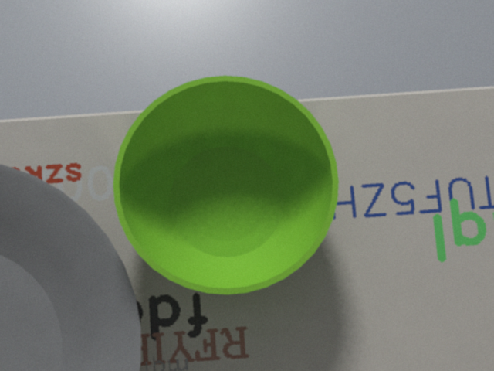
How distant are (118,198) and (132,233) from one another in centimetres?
1.8

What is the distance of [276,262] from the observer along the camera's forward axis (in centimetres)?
64.0

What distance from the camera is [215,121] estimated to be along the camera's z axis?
0.66m

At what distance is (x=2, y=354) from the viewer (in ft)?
2.10

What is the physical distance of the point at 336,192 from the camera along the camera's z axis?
62.3 centimetres

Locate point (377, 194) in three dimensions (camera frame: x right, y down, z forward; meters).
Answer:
(0.069, 0.005, 0.668)

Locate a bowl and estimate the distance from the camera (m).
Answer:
[225,185], 0.664 m

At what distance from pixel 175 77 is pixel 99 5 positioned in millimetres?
141

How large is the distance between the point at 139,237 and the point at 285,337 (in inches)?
3.62

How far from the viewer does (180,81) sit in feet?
5.33

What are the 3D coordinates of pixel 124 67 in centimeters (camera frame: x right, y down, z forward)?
(-15.7, -15.1, 162.8)

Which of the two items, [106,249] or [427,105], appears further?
[427,105]

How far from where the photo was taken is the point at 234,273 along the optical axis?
64.2cm

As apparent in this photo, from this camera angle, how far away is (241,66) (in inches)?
64.17

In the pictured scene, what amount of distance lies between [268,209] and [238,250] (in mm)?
27

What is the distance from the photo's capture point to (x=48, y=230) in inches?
25.45
